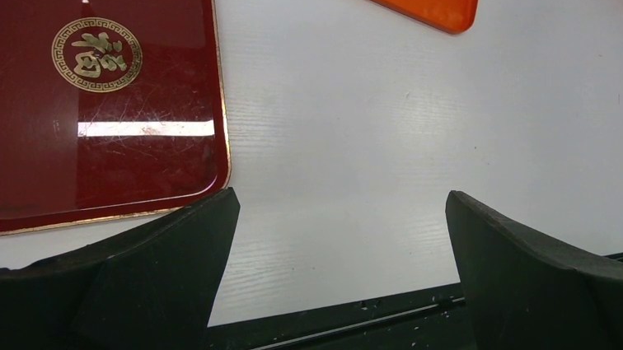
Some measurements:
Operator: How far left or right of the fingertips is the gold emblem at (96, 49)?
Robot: Left: 0.184 m.
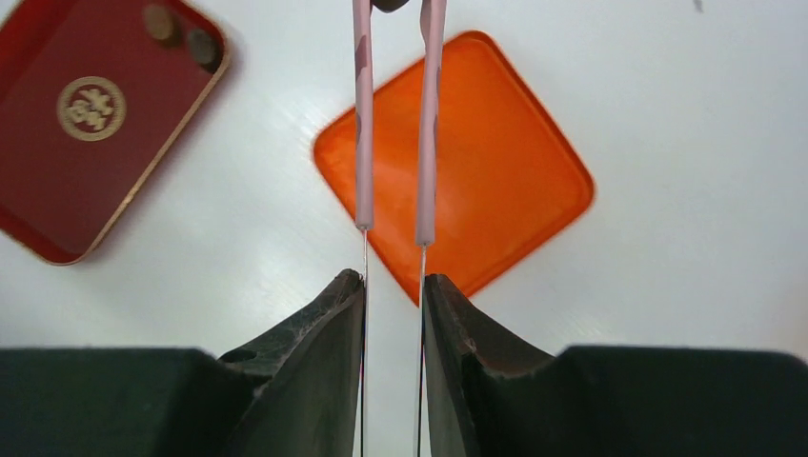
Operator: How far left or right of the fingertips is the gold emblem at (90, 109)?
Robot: Left: 0.263 m.
